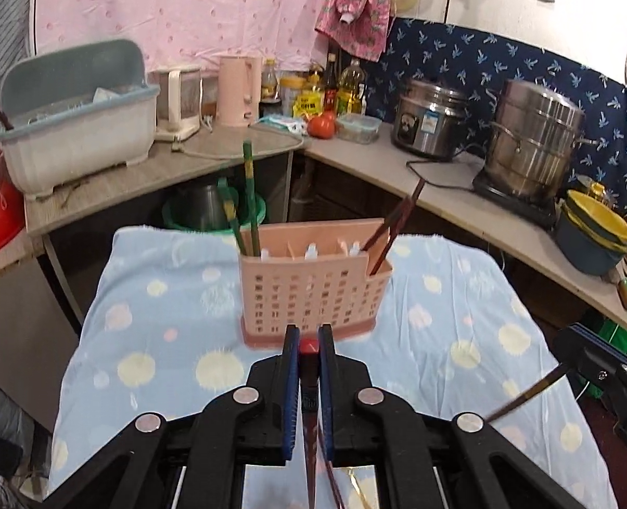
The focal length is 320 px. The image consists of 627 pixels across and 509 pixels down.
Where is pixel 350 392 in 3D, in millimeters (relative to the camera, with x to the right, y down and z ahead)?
(11, 39, 85)

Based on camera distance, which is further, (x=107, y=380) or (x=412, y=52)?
(x=412, y=52)

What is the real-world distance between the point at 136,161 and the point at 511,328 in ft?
2.87

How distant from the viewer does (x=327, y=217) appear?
116.7cm

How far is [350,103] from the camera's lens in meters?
1.16

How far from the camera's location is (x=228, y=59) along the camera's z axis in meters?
0.84

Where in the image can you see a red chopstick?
[308, 433]

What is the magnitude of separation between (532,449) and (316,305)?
0.35 metres

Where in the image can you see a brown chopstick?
(524, 399)

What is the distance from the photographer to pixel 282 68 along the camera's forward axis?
3.848ft

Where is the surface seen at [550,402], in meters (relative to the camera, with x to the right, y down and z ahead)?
(0.347, 0.217, 0.336)

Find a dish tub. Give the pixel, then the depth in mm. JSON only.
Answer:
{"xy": [79, 121], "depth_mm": 487}

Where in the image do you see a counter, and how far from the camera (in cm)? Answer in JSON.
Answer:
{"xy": [378, 161], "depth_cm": 93.0}

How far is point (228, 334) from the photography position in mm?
407

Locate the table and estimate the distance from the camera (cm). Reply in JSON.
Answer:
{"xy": [152, 329], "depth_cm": 39.0}

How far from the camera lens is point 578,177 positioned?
2.425ft

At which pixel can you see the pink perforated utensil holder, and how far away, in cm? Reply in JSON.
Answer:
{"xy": [311, 292], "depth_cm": 35.8}

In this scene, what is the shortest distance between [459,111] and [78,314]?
128.9 cm

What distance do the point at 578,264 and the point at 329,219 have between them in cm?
84.0

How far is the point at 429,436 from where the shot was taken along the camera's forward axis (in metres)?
0.07

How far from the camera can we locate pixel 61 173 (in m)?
0.52

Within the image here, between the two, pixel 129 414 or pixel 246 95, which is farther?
pixel 246 95

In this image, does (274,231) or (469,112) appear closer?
(274,231)
